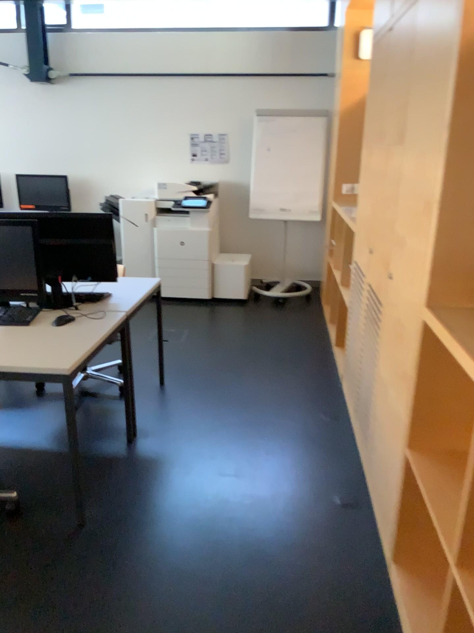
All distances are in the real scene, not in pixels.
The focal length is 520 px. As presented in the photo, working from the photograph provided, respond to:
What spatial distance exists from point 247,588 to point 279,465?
0.79 metres

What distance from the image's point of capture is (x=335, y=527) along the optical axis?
221 cm

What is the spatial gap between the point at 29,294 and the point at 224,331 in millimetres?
2230

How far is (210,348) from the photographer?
4168mm

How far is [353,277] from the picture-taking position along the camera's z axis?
334 cm

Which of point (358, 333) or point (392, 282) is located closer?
point (392, 282)

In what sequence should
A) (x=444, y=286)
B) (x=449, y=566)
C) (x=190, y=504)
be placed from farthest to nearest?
(x=190, y=504)
(x=444, y=286)
(x=449, y=566)

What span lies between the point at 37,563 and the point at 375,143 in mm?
2491

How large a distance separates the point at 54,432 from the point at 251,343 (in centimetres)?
186

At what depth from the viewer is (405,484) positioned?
1869 mm

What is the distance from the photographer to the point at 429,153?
167 centimetres

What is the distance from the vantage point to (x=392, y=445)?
2014 millimetres

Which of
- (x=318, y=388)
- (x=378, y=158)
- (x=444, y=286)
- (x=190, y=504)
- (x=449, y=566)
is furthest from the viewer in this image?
(x=318, y=388)

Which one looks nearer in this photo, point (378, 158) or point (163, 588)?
point (163, 588)

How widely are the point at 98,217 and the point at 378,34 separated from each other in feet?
5.69

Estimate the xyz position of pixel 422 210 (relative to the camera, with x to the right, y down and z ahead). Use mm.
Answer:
(630, -336, 1770)

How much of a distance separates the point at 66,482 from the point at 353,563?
1334mm

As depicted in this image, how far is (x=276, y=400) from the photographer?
3.33 m

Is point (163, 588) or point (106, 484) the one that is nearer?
point (163, 588)

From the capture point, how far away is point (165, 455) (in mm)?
2711

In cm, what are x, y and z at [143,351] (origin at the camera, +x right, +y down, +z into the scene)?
(-73, 33, 414)

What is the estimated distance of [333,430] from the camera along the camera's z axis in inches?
117

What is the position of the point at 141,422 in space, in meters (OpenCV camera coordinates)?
(-0.55, 0.65, 3.01)
